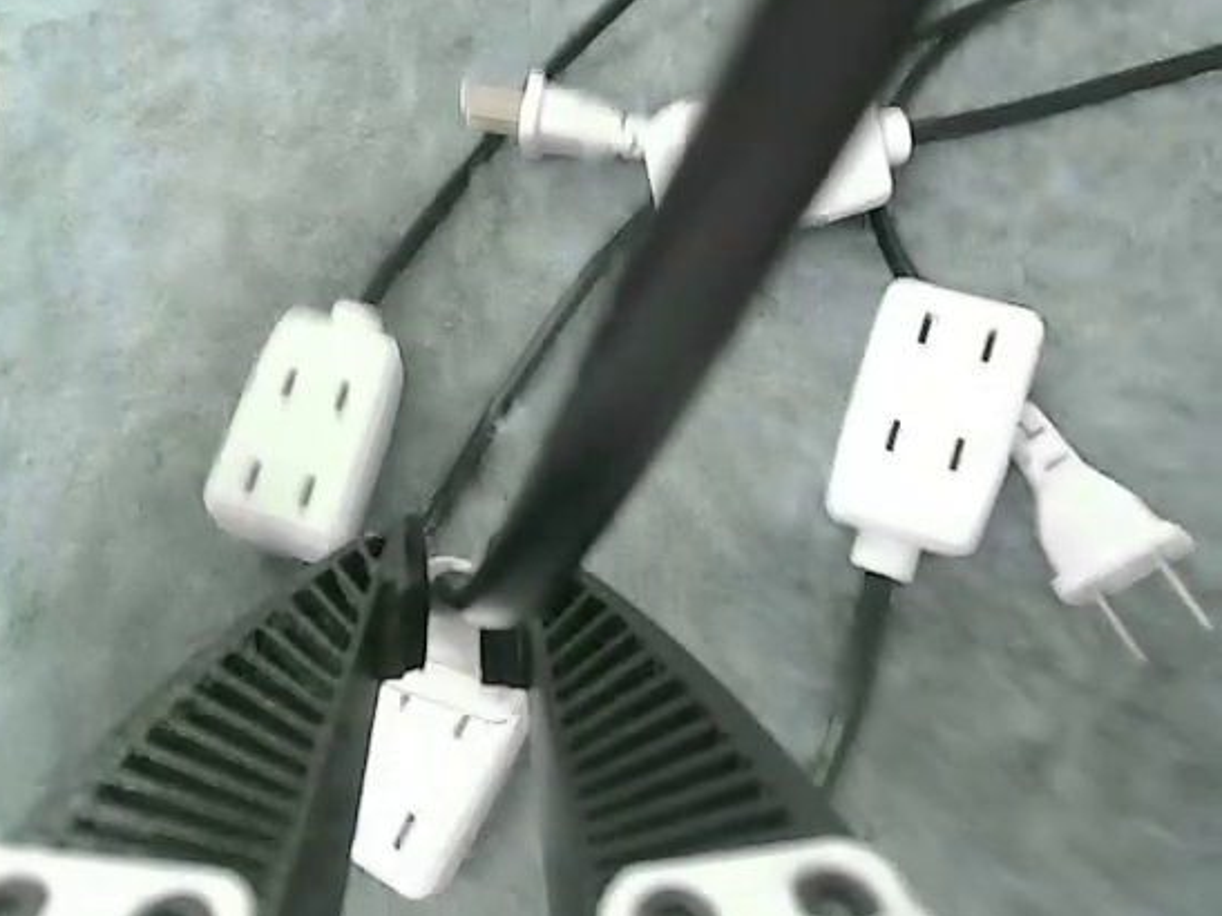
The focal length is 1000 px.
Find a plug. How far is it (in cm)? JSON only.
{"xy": [1091, 528], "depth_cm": 19.1}
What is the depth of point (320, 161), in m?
0.264
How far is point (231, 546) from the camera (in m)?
0.231
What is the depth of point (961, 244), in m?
0.229
